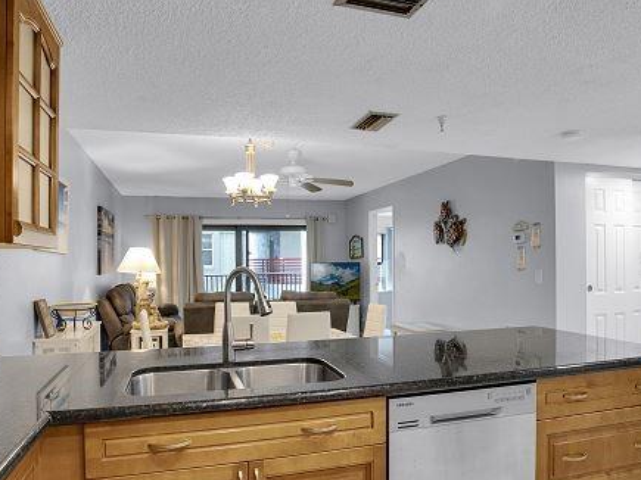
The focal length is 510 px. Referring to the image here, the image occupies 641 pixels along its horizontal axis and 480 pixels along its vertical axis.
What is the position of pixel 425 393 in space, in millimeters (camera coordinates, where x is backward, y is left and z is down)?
(-1634, -340, 503)

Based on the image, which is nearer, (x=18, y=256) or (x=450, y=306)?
(x=18, y=256)

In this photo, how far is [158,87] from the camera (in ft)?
7.95

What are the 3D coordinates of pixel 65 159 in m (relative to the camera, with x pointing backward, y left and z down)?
(-4.20, 2.12, -0.66)

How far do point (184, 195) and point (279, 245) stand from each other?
6.75 feet

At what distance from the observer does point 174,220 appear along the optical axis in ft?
28.9

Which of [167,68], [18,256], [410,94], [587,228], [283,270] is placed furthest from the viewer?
[283,270]

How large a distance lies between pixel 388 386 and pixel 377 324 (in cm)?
305

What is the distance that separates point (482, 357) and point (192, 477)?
3.92 ft

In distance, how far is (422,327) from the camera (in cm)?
656

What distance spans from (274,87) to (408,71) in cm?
64

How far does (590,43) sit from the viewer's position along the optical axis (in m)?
2.03

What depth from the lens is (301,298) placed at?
6.99 m

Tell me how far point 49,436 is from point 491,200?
4.92 metres

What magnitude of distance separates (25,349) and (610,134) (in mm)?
4131

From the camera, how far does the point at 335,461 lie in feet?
5.03

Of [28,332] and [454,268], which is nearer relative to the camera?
[28,332]

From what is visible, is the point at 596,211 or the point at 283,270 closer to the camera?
the point at 596,211

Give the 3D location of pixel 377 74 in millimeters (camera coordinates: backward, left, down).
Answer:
(-2308, -256, -738)

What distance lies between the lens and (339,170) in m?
6.63

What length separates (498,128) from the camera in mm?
3273

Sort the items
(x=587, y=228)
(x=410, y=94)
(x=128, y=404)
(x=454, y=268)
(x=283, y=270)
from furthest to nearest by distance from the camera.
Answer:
(x=283, y=270) → (x=454, y=268) → (x=587, y=228) → (x=410, y=94) → (x=128, y=404)

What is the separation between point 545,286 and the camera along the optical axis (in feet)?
15.3
